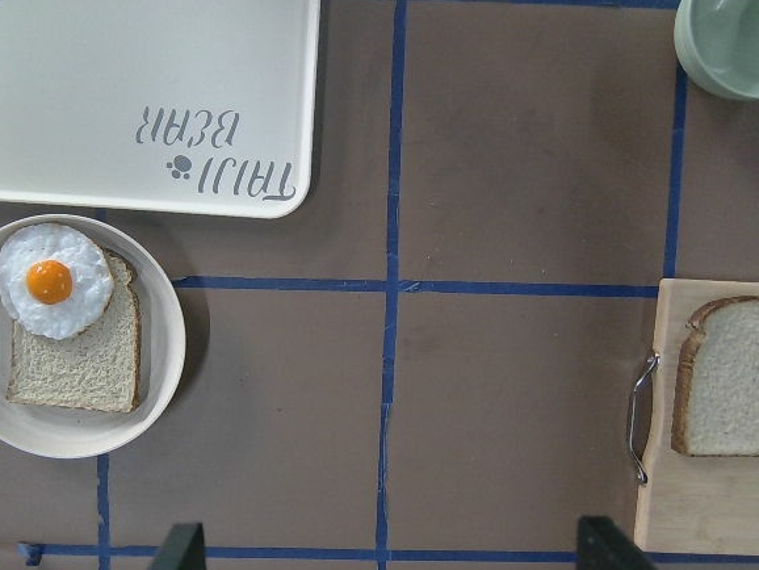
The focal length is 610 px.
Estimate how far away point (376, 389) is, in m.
0.525
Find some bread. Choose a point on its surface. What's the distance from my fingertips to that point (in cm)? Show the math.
Where the fingertips would meet: pixel (387, 536), depth ≈ 16.0 cm
Bread: pixel (716, 390), depth ≈ 50.6 cm
Forward = object depth - fingertip depth = 50.6 - 16.0 = 34.6 cm
Right of the fingertips ≈ 29.8 cm
Down from the fingertips ≈ 0.9 cm
Total distance = √(forward² + right² + down²) = √(34.6² + 29.8² + 0.9²) = 45.7 cm
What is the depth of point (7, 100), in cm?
49.4
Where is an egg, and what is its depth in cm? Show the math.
Position in the image: (54, 276)
Edges: (10, 236), (94, 321)
Size in the image = √((94 - 10)² + (321 - 236)²) = 120 px
Actual size ≈ 9.4 cm
Depth = focal length × actual size / size in the image = 610 × 9.4 / 120 = 47.8 cm
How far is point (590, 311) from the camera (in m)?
0.522
